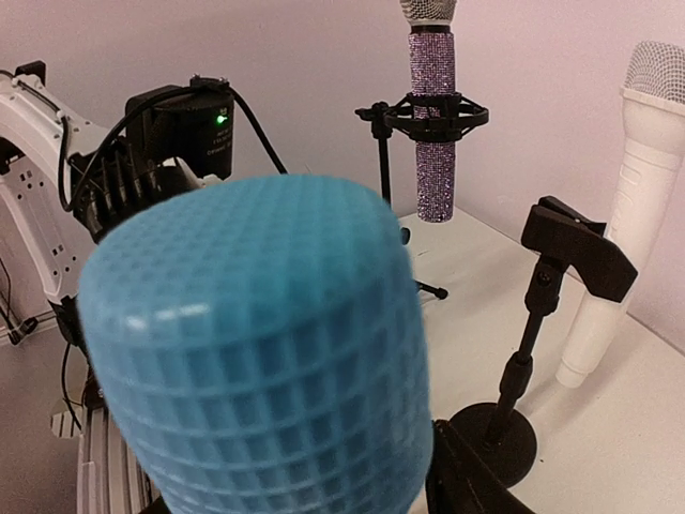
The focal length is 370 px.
Q1. Compared with the white microphone at (595, 321), which side edge of the frame is the purple mic at (429, 16) farther from, right or left?
A1. right

Q2. Is pulling the purple mic at (429, 16) to the right in the photo a way to move it away from the white microphone at (595, 321)?
A2. no

